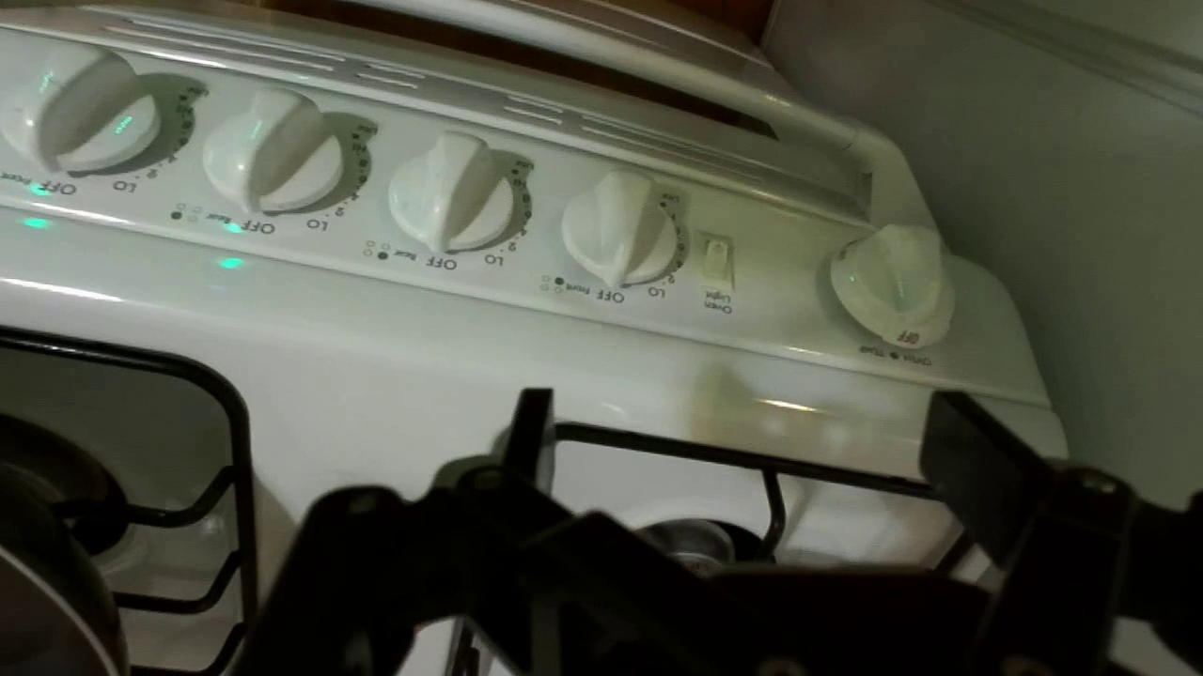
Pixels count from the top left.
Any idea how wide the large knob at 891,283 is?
4.7 cm
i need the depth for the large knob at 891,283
Its depth is about 30.3 cm.
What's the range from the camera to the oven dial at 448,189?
The oven dial at 448,189 sits about 26.2 cm away.
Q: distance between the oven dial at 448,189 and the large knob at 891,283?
approx 19.2 cm
